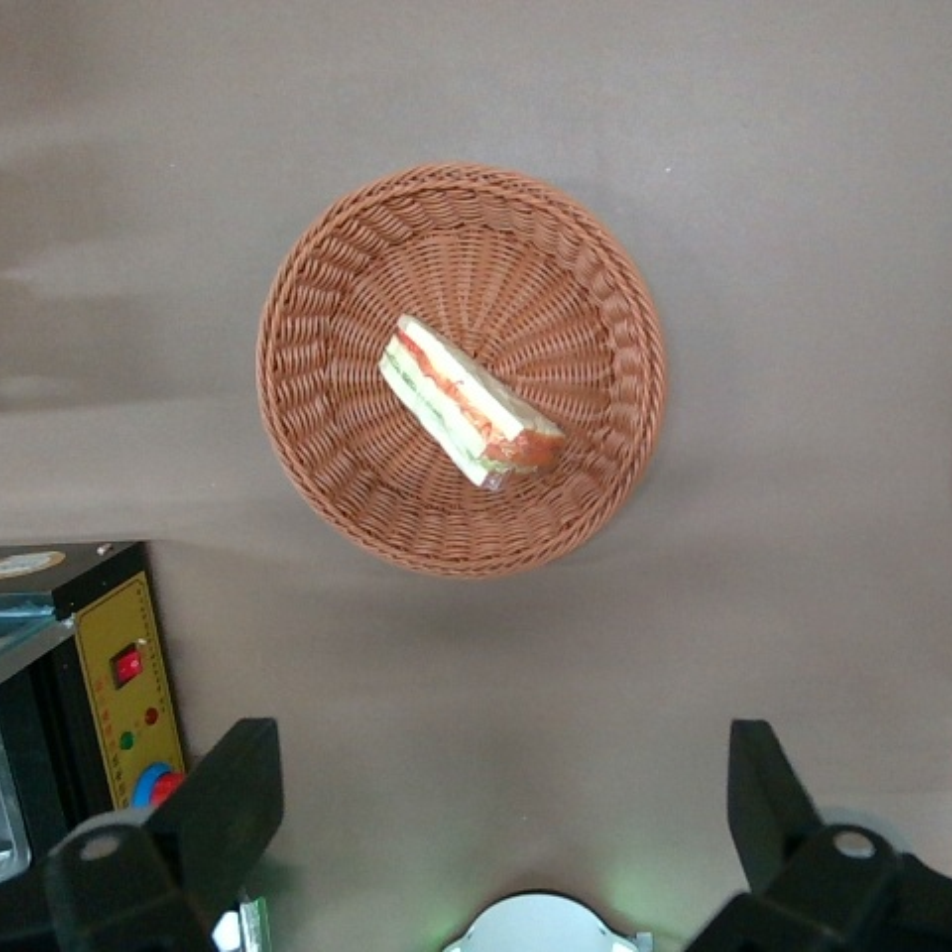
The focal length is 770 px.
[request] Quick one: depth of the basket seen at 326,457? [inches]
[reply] 23.3 inches
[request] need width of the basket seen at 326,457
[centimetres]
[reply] 29.3 centimetres
